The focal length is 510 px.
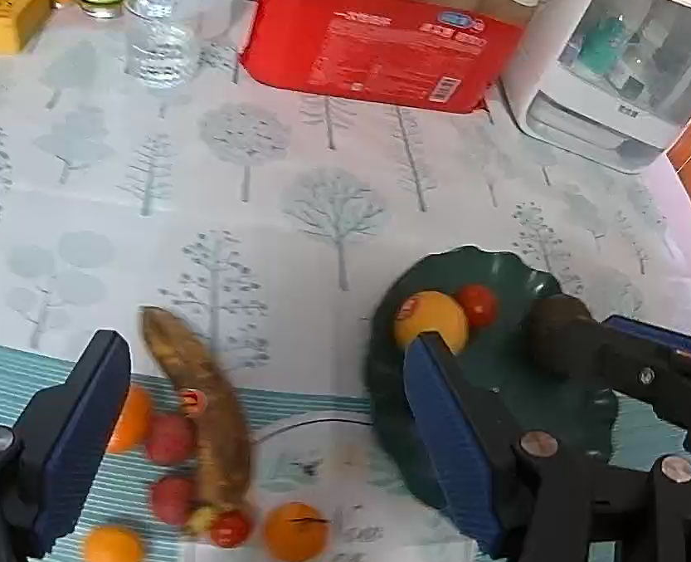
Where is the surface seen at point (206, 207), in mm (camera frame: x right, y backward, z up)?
(-115, -409, 61)

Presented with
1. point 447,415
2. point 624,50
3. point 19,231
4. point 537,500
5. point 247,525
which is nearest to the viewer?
point 537,500

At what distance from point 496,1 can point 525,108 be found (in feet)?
0.53

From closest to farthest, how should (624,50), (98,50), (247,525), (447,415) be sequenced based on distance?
(447,415) < (247,525) < (98,50) < (624,50)

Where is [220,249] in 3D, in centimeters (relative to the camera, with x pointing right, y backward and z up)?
(-9.9, -39.5, 2.4)

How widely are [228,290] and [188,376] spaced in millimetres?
92

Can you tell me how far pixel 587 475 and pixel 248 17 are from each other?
2.051 ft

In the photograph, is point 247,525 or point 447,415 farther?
point 247,525

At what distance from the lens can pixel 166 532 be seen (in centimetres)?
28.2

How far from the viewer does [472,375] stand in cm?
40.0

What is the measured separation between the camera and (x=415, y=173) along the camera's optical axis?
1.657 feet

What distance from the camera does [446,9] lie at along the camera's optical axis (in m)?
0.43

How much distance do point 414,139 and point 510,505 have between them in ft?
1.61

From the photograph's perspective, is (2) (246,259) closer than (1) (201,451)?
No

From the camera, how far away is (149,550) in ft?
0.89

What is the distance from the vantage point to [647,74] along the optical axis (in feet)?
1.66

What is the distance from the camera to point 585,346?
155mm

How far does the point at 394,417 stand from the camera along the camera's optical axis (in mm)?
351

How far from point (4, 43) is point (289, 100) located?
1.061 feet

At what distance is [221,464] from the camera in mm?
282

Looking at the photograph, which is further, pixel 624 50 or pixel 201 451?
pixel 624 50

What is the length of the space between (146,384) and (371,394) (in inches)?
6.01

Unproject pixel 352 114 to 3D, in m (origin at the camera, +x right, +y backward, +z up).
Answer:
(0.010, -0.523, 0.176)
